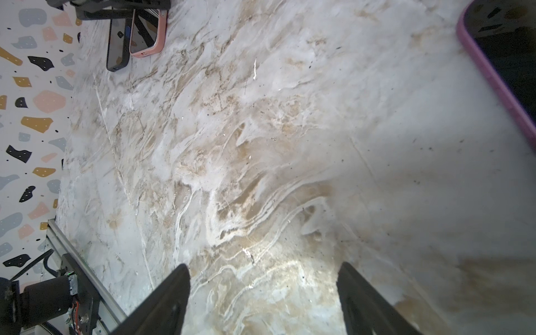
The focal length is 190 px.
### What's the move from fingertips to the phone case at 484,62, per gripper axis?
0.106m right, 0.089m up and 0.037m forward to get there.

### I need the offset from my fingertips to the pink-edged phone at 149,20 along my own left/right, up/down and forward/back axes.
About 0.158m left, 0.140m up and 0.263m forward.

